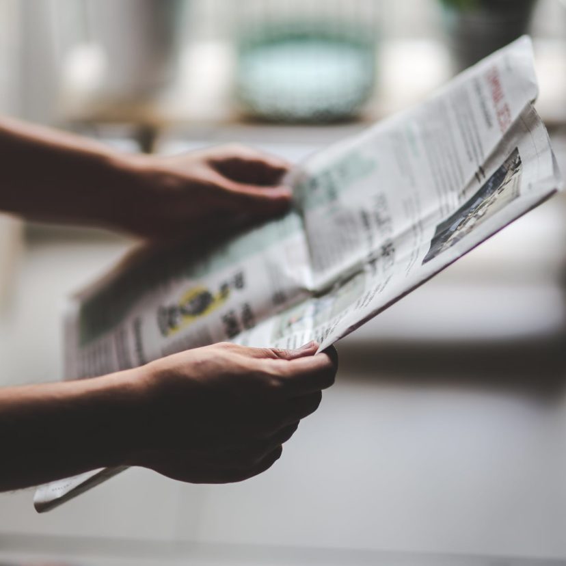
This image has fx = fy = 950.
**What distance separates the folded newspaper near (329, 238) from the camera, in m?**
Estimated at 0.553 m.

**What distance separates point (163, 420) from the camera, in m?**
Estimated at 0.450 m.

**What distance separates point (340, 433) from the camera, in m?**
Estimated at 0.751 m.

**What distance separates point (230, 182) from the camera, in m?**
Estimated at 0.594 m.

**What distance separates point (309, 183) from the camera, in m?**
Estimated at 0.588 m.

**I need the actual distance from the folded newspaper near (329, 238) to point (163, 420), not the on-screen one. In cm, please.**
approx 16.2 cm

